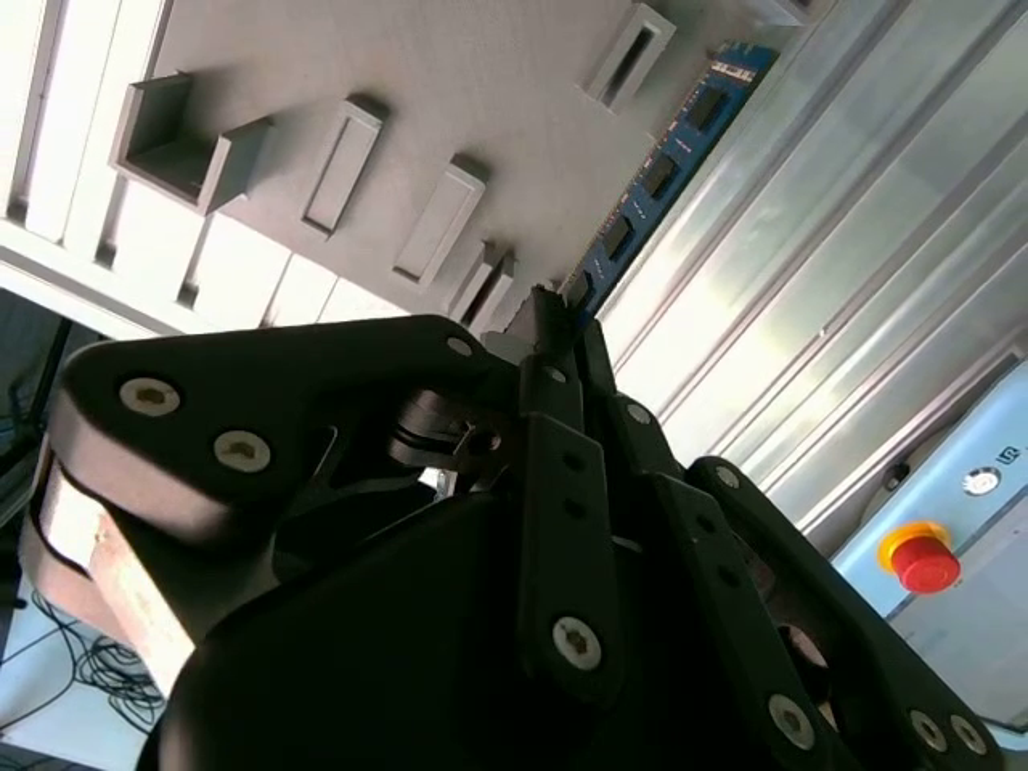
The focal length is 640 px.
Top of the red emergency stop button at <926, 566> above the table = 2.3 in
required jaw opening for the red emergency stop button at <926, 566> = 1.1 in
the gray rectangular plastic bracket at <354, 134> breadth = 0.7 in
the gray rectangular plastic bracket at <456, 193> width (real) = 0.7 in
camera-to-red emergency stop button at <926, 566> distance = 12.3 in
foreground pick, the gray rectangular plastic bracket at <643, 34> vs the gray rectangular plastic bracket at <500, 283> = the gray rectangular plastic bracket at <643, 34>
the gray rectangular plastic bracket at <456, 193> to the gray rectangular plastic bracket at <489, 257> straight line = 1.2 in
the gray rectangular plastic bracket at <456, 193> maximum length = 2.1 in
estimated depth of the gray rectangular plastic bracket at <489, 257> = 10.7 in
